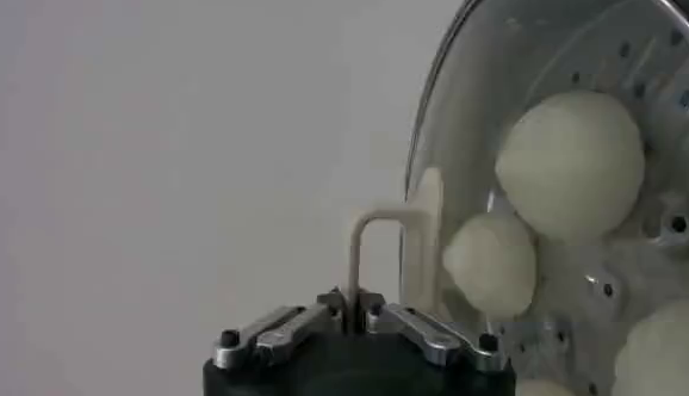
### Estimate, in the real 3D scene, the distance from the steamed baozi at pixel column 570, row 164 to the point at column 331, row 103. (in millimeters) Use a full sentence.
The estimated distance from the point at column 331, row 103 to the steamed baozi at pixel column 570, row 164 is 387 millimeters.

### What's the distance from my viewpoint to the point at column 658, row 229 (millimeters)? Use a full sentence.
Along the camera's viewing axis, the point at column 658, row 229 is 177 millimeters out.

